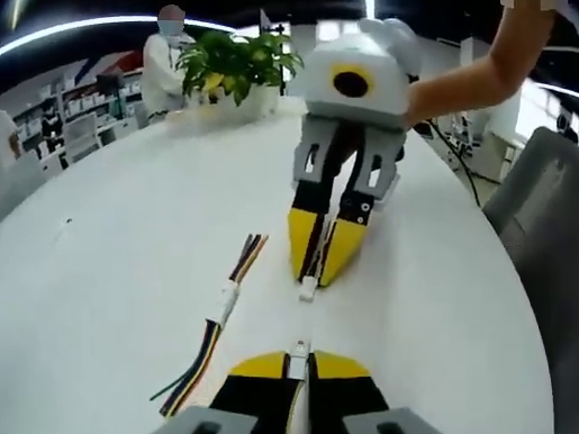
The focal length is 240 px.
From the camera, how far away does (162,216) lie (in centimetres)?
25.2

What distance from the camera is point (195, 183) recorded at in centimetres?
32.3

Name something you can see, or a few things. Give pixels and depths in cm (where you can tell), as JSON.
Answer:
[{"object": "white table", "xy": [91, 300]}, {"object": "spare mated cable", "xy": [220, 306]}, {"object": "socket connector", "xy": [308, 291], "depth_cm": 15.7}, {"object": "plug", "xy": [299, 356], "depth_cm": 11.3}]

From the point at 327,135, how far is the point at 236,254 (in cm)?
12.4

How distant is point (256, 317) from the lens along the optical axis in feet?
0.47

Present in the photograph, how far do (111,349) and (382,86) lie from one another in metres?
0.26

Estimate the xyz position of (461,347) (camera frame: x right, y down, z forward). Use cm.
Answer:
(11.6, 8.5, 10.9)

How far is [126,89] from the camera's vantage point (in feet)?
12.57

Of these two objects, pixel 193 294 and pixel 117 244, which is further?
pixel 117 244

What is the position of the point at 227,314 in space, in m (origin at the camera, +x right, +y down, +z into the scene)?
(-0.042, 0.064, 0.145)

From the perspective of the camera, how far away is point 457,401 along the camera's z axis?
79 mm

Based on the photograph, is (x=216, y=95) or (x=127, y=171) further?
(x=216, y=95)

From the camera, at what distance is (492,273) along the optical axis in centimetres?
16.3

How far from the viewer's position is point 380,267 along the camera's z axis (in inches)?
7.10

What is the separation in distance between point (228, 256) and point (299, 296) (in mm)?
71

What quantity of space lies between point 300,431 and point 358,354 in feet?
0.19

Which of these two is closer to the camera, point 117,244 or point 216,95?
point 117,244

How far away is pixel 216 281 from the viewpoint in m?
0.17
